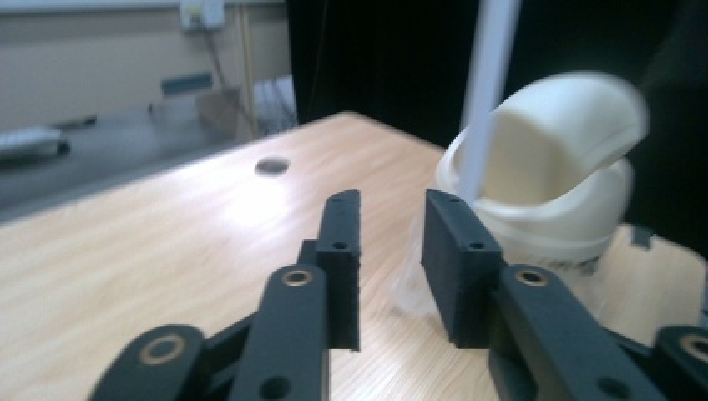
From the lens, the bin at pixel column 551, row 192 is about twenty-five centimetres away.
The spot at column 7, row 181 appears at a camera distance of one hundred forty-six centimetres.
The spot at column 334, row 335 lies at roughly eight centimetres from the camera.
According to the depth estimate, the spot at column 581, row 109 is twenty-three centimetres from the camera.
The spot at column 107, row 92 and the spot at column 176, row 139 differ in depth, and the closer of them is the spot at column 107, row 92.
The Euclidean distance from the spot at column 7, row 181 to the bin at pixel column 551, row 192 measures one hundred ninety-six centimetres.
